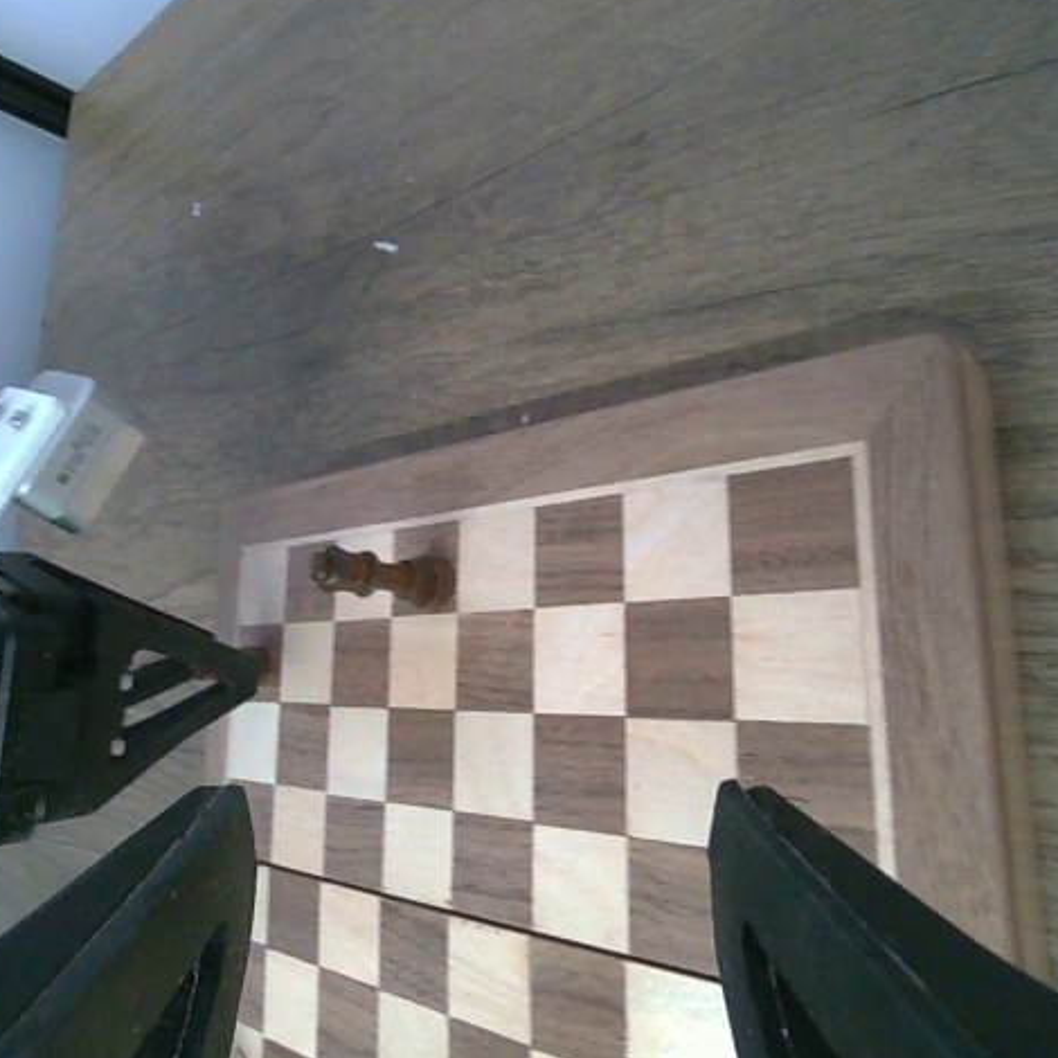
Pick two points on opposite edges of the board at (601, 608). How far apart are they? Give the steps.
Physical size: about 14.4 cm
Edge pixels: (582, 414), (637, 961)
Size in the image = sqrt((637 - 582)^2 + (961 - 414)^2) = 550 px
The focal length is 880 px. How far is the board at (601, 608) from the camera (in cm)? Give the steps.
Depth = focal length * physical size / size in the image = 880 * 14.4 / 550 = 23.0 cm
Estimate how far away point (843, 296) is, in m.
0.230
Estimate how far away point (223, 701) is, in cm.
31.3
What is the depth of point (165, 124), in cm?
54.0
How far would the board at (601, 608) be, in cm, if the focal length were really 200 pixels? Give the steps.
Depth = focal length * physical size / size in the image = 200 * 14.4 / 550 = 5.2 cm
